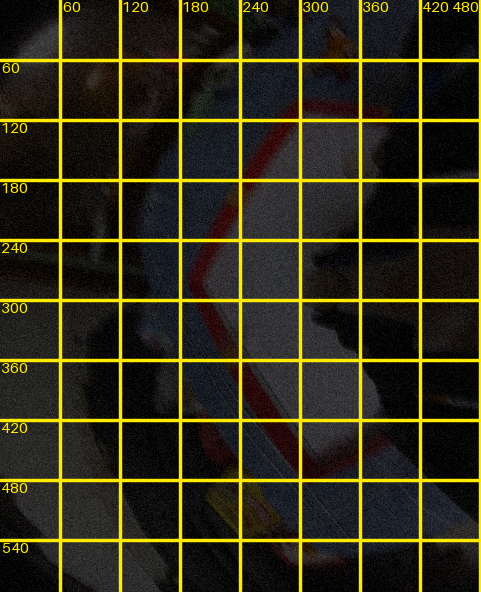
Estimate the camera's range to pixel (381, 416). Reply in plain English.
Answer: Its depth is about 6.4 centimetres.
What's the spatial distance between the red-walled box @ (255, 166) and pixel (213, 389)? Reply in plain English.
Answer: About 26.5 centimetres apart.
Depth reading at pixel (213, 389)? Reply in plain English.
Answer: Roughly 25.6 centimetres.
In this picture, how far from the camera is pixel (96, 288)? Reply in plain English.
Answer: Approximately 109.2 centimetres.
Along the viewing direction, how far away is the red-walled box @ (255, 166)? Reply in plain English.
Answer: About 22.6 centimetres.
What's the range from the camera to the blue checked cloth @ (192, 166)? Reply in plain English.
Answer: Roughly 40.0 centimetres from the viewpoint.
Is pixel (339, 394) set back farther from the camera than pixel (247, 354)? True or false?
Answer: False.
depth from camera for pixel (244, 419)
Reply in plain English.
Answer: Around 21.1 centimetres.
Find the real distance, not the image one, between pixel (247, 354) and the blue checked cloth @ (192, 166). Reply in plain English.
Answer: It comes to 39.0 centimetres.
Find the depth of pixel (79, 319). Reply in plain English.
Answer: Around 108.9 centimetres.
